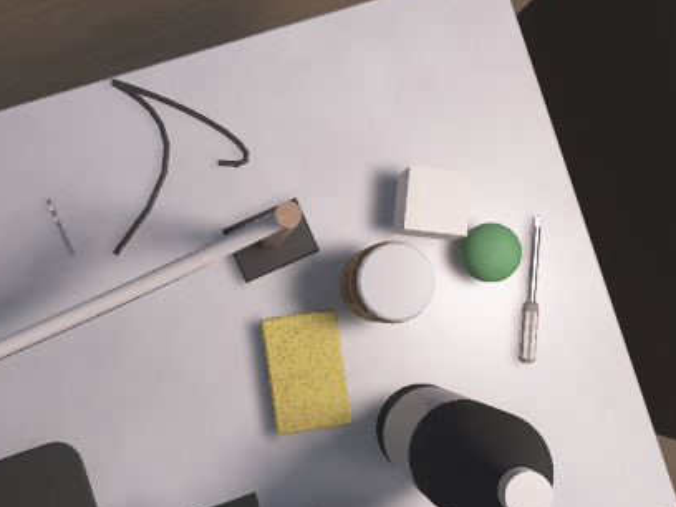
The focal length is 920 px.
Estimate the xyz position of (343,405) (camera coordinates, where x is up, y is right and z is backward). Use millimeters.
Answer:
(-140, 5, -853)

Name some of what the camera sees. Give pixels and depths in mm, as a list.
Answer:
- bottle (468, 458): 624 mm
- cube (433, 202): 840 mm
- ball (491, 252): 846 mm

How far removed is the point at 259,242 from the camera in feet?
2.826

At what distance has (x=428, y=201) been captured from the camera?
0.839 m

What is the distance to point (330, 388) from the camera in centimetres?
85.2

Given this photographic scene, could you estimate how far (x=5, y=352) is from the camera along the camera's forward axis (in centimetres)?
67.0

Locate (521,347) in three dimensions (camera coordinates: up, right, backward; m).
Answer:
(-0.089, 0.174, -0.891)

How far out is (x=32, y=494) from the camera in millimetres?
827

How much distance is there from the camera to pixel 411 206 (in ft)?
2.747

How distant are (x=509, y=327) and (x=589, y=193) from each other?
366 mm

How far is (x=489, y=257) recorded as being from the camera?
2.777 feet

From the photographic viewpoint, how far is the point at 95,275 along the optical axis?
85.6 centimetres
